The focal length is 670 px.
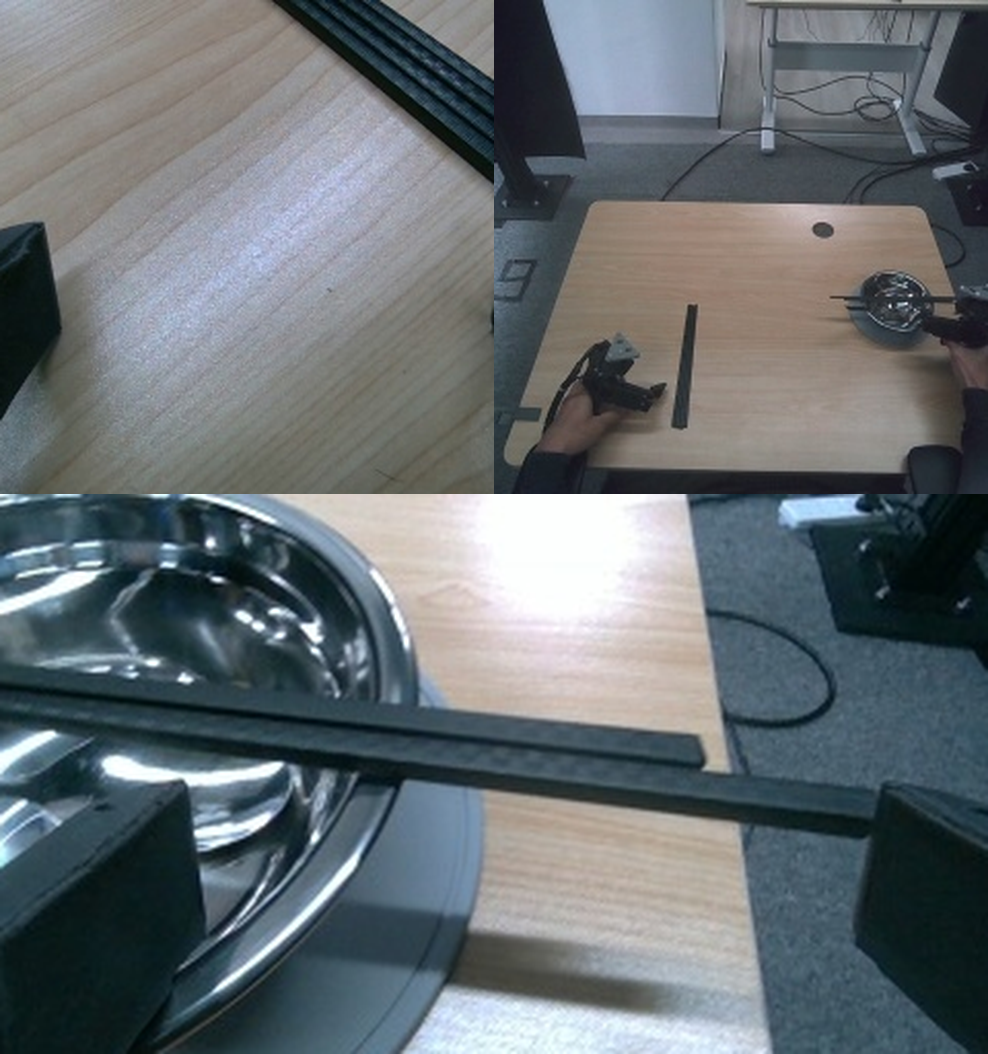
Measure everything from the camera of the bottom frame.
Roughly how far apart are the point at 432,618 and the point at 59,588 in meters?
0.097

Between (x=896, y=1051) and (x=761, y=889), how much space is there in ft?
0.738

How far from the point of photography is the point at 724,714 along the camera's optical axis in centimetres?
105.9

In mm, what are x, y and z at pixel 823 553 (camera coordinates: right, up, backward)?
(631, 423, -1298)

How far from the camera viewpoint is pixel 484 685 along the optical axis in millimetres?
186

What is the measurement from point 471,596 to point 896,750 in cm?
103.2

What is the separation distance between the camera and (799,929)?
0.851 m

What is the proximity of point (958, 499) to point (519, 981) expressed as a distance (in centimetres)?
134.7

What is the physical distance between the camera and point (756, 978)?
14.2 cm

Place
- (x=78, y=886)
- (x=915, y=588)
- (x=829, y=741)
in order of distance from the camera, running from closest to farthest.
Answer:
(x=78, y=886), (x=829, y=741), (x=915, y=588)

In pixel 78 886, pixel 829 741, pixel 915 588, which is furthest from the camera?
pixel 915 588

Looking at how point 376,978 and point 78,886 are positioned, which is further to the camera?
point 376,978

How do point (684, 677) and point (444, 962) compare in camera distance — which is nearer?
point (444, 962)

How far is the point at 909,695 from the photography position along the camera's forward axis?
43.56 inches

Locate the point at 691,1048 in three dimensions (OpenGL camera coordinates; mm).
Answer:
(38, -54, -132)

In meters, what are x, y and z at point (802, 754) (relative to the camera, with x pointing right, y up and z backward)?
(0.461, 0.030, -1.020)

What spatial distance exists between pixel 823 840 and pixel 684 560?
81.8 centimetres

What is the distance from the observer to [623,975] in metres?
0.140

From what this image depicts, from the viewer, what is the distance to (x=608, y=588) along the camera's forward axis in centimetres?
21.5

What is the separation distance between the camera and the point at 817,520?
4.467 feet

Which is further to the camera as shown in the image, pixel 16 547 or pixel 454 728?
pixel 16 547

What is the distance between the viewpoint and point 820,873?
900 mm

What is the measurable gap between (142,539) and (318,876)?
0.106 meters
